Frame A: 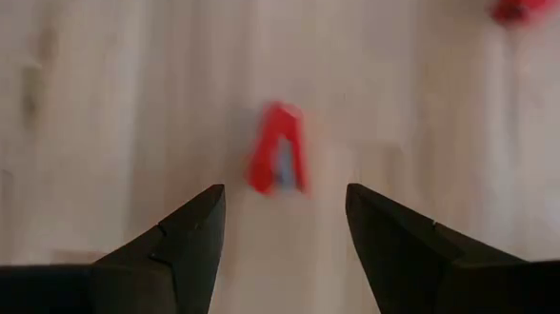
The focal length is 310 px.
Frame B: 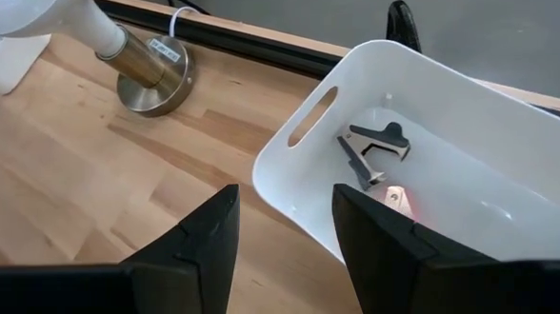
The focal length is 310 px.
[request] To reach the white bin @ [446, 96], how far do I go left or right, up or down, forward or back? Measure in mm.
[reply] 114 millimetres right / 12 millimetres up / 109 millimetres forward.
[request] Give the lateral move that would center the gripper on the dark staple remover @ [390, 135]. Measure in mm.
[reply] 89 millimetres right.
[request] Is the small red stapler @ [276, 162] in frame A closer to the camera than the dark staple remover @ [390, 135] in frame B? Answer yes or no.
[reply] Yes.
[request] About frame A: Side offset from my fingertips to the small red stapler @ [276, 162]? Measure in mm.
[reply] 4 millimetres left.
